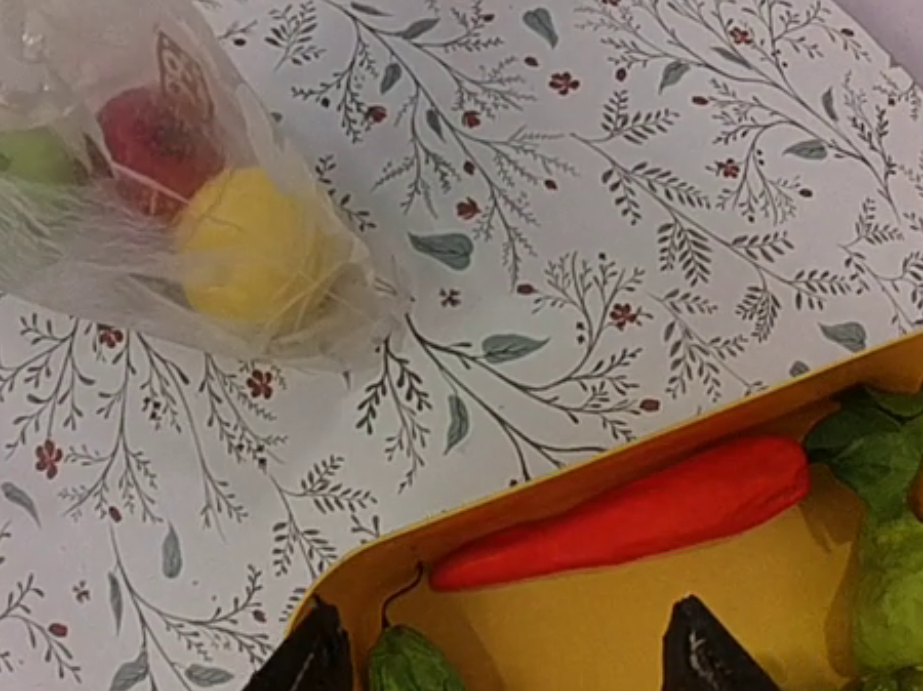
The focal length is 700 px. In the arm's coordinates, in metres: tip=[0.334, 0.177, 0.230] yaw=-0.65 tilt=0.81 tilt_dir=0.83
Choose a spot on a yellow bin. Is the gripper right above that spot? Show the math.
Yellow bin: pixel (780, 566)
Spot straight below the gripper: (461, 568)
Offset right in the image ≈ 0.157 m
Offset up in the image ≈ -0.012 m
Image right, in the arm's axes = (cos(yaw), sin(yaw)) = (cos(-0.65), sin(-0.65)) = (0.796, -0.605)
Image up, in the arm's axes = (-sin(yaw), cos(yaw)) = (0.605, 0.796)
Move = offset right · image right + offset up · image up = 0.157 · (0.796, -0.605) + (-0.012) · (0.605, 0.796) = (0.118, -0.105) m
Goal = tip + move = (0.334, 0.177) + (0.118, -0.105) = (0.452, 0.072) m
Length of the move = √(0.118² + (-0.105)²) = 0.158 m
Lined up (within 0.02 m)? 0.158 ≥ 0.02, so no
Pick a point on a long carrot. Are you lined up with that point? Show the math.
Long carrot: pixel (626, 521)
Spot straight below the gripper: (461, 568)
Offset right in the image ≈ 0.070 m
Offset up in the image ≈ 0.018 m
Image right, in the arm's axes = (cos(yaw), sin(yaw)) = (cos(-0.65), sin(-0.65)) = (0.796, -0.605)
Image up, in the arm's axes = (-sin(yaw), cos(yaw)) = (0.605, 0.796)
Move = offset right · image right + offset up · image up = 0.070 · (0.796, -0.605) + 0.018 · (0.605, 0.796) = (0.067, -0.028) m
Goal = tip + move = (0.334, 0.177) + (0.067, -0.028) = (0.401, 0.149) m
Length of the move = √(0.067² + (-0.028)²) = 0.073 m
Lined up (within 0.02 m)? 0.073 ≥ 0.02, so no
